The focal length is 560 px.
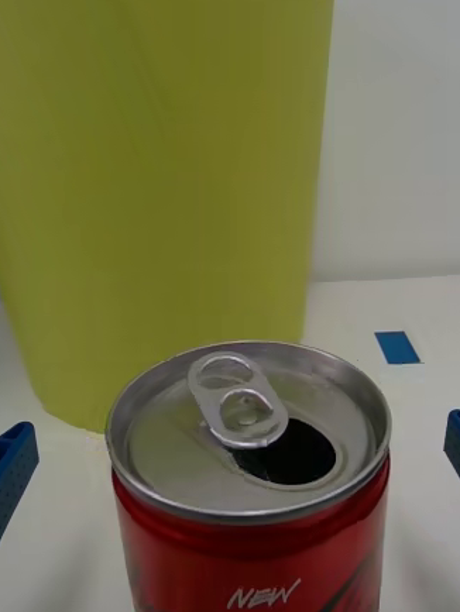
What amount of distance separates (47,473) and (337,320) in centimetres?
20.2

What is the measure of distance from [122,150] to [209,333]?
9.1 centimetres

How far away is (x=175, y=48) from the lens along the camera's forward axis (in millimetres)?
187

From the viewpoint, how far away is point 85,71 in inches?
7.30

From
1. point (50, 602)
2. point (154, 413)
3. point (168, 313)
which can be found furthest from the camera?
point (168, 313)

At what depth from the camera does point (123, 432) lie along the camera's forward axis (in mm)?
101

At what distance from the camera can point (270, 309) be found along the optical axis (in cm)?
27.0

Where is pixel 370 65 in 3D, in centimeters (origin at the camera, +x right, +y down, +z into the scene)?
(9.4, -16.1, 35.7)

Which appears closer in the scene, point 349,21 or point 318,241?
point 349,21

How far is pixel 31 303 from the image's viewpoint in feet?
0.82

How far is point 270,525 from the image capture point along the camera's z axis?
83 millimetres

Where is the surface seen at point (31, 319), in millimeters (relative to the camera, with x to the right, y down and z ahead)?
(-91, 6, 256)

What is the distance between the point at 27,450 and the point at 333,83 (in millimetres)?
313

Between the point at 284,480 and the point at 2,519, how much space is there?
0.07 meters

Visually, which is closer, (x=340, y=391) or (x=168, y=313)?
(x=340, y=391)

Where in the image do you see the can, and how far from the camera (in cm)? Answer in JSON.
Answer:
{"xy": [251, 533], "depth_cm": 8.3}

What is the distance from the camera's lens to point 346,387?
0.362 ft

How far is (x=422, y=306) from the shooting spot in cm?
37.6
